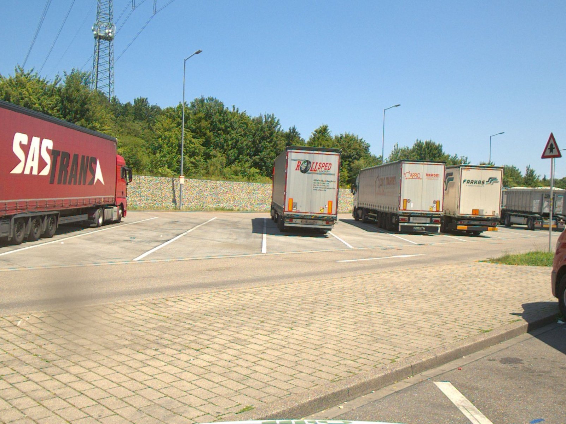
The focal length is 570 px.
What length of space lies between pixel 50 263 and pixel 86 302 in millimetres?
6243

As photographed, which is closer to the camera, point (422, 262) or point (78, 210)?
point (422, 262)

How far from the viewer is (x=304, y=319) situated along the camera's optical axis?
7.16m

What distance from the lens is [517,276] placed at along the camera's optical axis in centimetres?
1235

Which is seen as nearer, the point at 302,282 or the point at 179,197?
the point at 302,282

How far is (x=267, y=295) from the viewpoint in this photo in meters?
8.91

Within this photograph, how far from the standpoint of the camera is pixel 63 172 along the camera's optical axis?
2063cm

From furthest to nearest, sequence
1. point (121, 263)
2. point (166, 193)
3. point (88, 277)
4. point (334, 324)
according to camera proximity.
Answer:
point (166, 193), point (121, 263), point (88, 277), point (334, 324)

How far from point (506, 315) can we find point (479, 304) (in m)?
0.81

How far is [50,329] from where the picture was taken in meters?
6.24

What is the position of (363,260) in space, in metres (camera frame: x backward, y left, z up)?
(-16.67, -2.34, -1.34)

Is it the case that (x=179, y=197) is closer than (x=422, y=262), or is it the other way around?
(x=422, y=262)

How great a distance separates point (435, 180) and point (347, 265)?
61.9 feet

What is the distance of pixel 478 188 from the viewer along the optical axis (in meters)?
33.3

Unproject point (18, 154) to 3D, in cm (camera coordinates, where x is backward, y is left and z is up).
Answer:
(-1703, 792, 163)

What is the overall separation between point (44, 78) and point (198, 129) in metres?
15.5

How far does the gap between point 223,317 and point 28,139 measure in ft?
43.1

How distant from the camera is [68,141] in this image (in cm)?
2118

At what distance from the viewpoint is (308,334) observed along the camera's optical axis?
639cm

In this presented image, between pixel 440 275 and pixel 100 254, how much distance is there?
959 cm

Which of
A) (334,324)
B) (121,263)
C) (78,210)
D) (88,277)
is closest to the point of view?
(334,324)

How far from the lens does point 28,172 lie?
58.2 ft

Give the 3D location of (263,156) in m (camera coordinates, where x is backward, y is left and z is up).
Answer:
(-59.01, 2.04, 5.44)
